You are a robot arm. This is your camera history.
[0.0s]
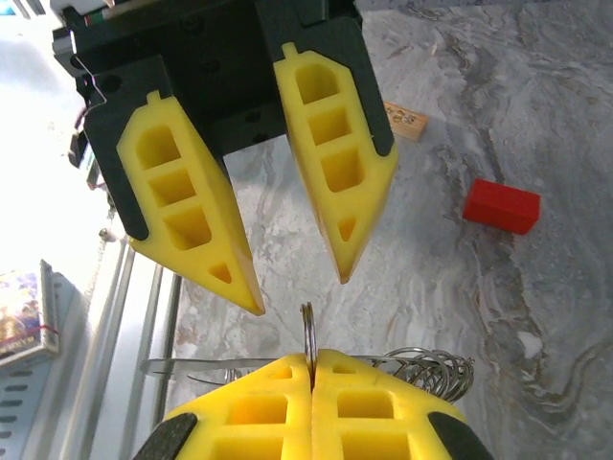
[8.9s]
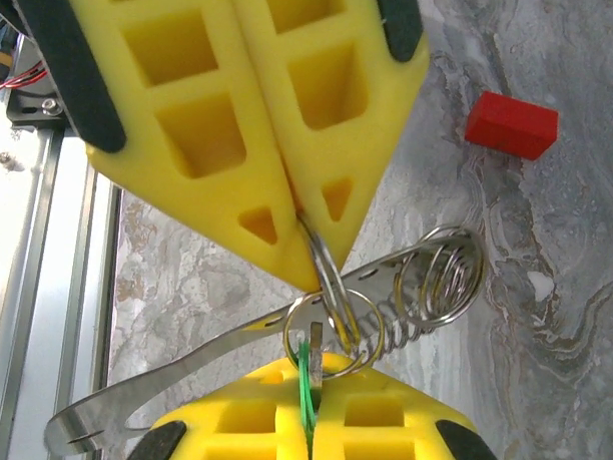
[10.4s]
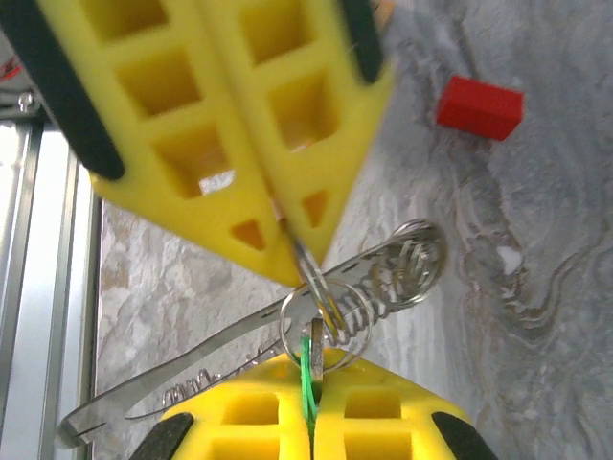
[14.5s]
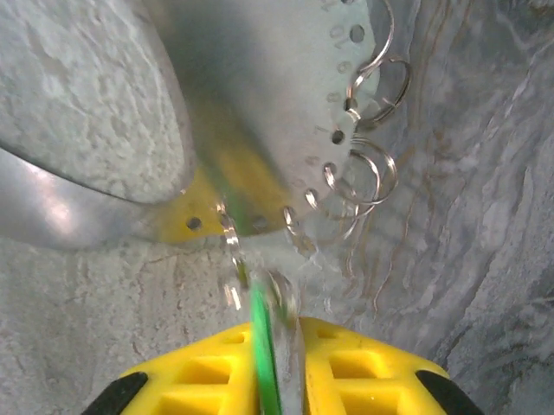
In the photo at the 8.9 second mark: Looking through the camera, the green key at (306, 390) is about 0.071 m away.
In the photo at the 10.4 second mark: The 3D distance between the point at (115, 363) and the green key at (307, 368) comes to 0.207 m.
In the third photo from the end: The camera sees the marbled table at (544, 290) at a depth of 0.274 m.
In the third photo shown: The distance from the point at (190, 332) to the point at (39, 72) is 0.212 m.
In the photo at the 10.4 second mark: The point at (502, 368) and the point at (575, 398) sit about 0.050 m from each other.
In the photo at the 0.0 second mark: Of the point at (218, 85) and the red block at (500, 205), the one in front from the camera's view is the point at (218, 85).
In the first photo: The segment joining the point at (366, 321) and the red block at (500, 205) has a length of 0.163 m.
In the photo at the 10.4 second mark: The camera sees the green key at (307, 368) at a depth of 0.071 m.
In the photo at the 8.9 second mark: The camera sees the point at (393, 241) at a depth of 0.281 m.
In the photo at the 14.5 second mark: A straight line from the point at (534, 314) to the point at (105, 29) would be 0.229 m long.
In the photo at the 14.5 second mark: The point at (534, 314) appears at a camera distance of 0.180 m.
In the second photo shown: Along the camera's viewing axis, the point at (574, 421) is 0.240 m out.
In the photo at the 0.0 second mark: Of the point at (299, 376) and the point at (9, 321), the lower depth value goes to the point at (299, 376).
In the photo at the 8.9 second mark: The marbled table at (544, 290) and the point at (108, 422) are 0.277 m apart.
